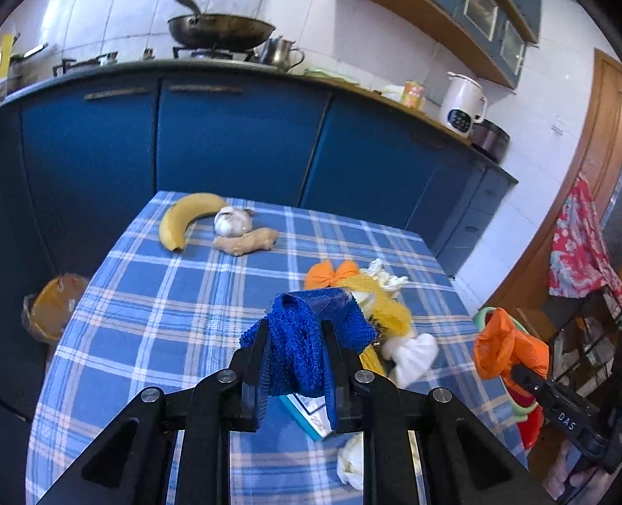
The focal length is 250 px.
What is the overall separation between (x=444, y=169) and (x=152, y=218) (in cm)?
91.9

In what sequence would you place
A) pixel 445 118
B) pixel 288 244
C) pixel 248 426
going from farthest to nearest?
pixel 445 118 → pixel 288 244 → pixel 248 426

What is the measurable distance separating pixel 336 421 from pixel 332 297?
7.0 centimetres

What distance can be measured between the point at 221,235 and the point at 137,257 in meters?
0.12

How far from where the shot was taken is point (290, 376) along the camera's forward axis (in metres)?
0.09

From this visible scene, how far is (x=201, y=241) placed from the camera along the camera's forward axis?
330 millimetres

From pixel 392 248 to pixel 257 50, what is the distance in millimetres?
865

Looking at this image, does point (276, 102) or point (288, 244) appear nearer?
point (288, 244)

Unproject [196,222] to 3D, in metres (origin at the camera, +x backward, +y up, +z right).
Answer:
(-0.358, 0.047, -0.175)

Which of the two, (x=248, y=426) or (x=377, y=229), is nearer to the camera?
(x=248, y=426)

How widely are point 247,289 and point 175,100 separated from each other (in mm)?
424

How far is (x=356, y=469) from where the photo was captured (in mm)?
133

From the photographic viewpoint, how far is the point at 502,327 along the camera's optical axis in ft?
0.61

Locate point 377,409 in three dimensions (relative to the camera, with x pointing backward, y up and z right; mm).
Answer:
(-59, -43, 19)

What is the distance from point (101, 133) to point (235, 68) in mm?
317

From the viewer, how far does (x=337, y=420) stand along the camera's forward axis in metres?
0.06

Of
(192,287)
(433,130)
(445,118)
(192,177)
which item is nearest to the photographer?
(192,287)

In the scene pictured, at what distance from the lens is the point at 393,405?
0.06 metres

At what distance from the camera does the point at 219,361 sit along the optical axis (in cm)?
20.7

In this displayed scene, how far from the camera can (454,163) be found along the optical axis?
0.82 metres

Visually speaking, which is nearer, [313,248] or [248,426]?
[248,426]

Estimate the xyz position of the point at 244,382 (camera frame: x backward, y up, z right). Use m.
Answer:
(-0.069, -0.040, -0.020)

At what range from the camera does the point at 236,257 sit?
12.69 inches
